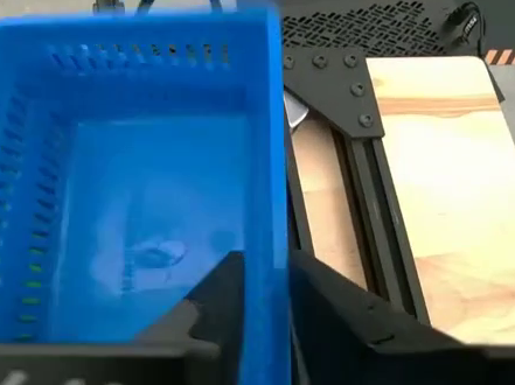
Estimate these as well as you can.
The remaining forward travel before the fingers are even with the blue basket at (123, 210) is 7.7 cm.
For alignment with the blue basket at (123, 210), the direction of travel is left.
